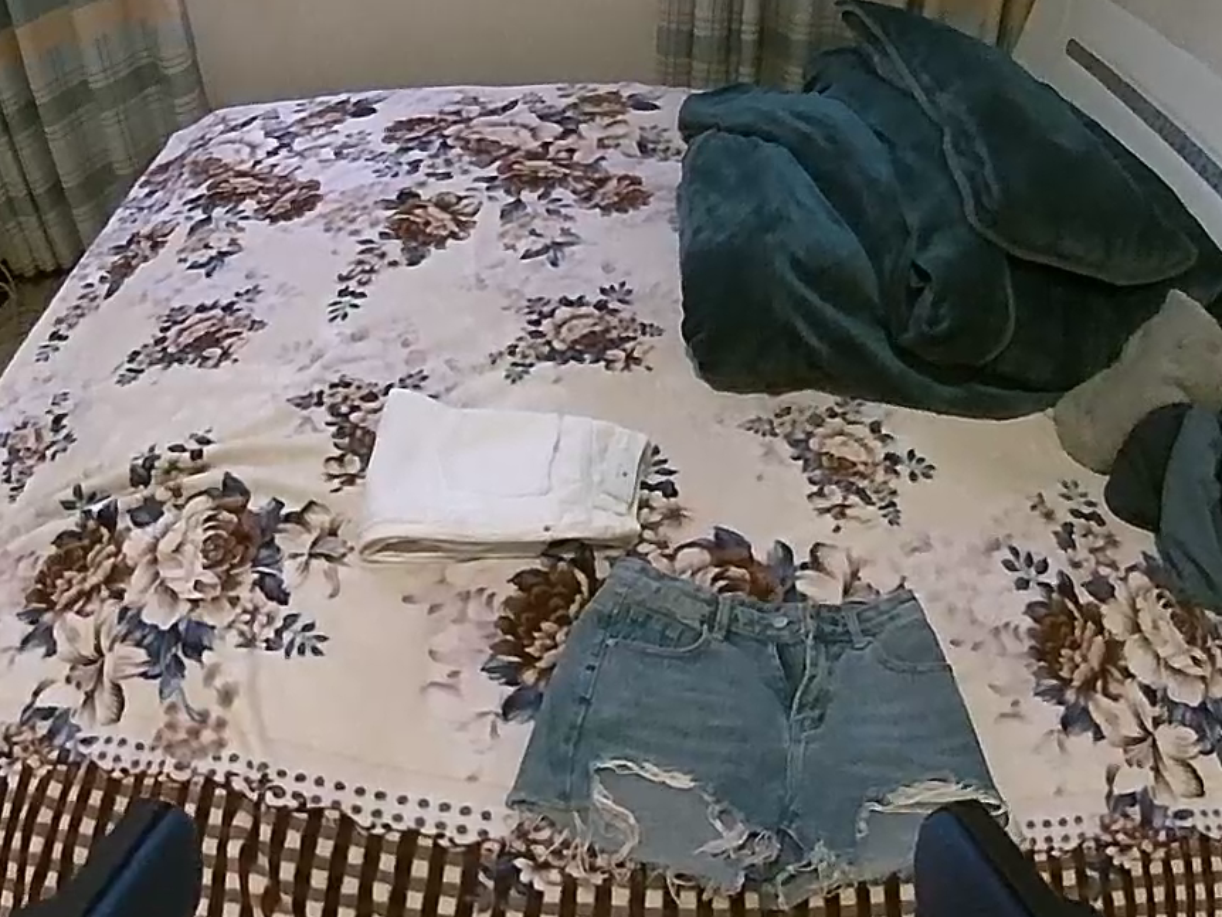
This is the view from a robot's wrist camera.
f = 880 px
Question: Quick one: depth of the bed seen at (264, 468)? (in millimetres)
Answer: 820 millimetres.

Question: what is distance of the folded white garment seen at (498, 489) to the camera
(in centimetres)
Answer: 77.9 centimetres.

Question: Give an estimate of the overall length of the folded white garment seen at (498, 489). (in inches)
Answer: 9.8 inches.

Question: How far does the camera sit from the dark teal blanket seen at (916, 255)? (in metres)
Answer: 0.824 metres.

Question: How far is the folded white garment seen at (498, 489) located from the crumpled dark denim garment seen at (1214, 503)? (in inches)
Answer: 28.7 inches.

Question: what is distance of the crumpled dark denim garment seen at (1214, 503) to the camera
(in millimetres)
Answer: 716 millimetres.

